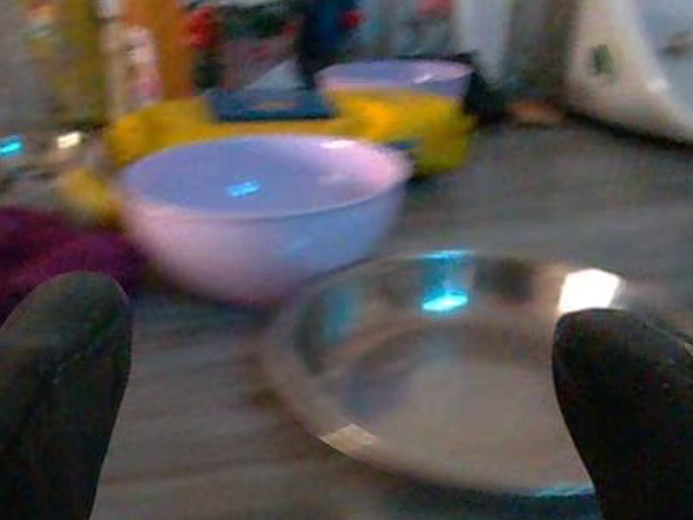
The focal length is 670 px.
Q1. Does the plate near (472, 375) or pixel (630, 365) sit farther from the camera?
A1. The plate near (472, 375).

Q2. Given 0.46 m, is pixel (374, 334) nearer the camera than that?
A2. Yes.

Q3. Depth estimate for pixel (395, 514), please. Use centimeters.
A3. 20.7 cm.

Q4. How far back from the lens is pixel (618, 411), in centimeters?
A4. 8.5 cm.

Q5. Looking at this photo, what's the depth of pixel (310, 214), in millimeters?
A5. 274 mm.

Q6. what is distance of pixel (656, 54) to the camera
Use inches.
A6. 22.1 in.

